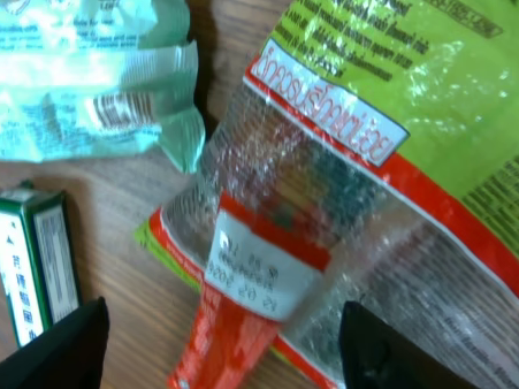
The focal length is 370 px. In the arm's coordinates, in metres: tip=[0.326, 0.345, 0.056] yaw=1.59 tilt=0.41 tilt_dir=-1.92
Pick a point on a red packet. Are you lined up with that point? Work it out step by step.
Red packet: at (266, 266)
Where the gripper would land: (252, 272)
Error right in the image ≈ 0.004 m
Error up in the image ≈ 0.002 m
Image right, in the arm's axes = (cos(yaw), sin(yaw)) = (cos(1.59), sin(1.59)) = (-0.019, 1.000)
Image up, in the arm's axes = (-sin(yaw), cos(yaw)) = (-1.000, -0.019)
Move = error right × image right + error up × image up = 0.004 × (-0.019, 1.000) + 0.002 × (-1.000, -0.019) = (-0.002, 0.004) m
Target = tip + move = (0.326, 0.345) + (-0.002, 0.004) = (0.324, 0.349) m
Distance to move = √((-0.002)² + 0.004²) = 0.004 m
Lined up (within 0.02 m)? 0.004 < 0.02, so yes
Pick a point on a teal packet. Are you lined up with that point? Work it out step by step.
Teal packet: at (74, 60)
Where the gripper would land: (252, 272)
Error right in the image ≈ -0.070 m
Error up in the image ≈ 0.063 m
Image right, in the arm's axes = (cos(yaw), sin(yaw)) = (cos(1.59), sin(1.59)) = (-0.019, 1.000)
Image up, in the arm's axes = (-sin(yaw), cos(yaw)) = (-1.000, -0.019)
Move = error right × image right + error up × image up = -0.070 × (-0.019, 1.000) + 0.063 × (-1.000, -0.019) = (-0.062, -0.071) m
Target = tip + move = (0.326, 0.345) + (-0.062, -0.071) = (0.264, 0.274) m
Distance to move = √((-0.062)² + (-0.071)²) = 0.094 m
Lined up (within 0.02 m)? 0.094 ≥ 0.02, so no
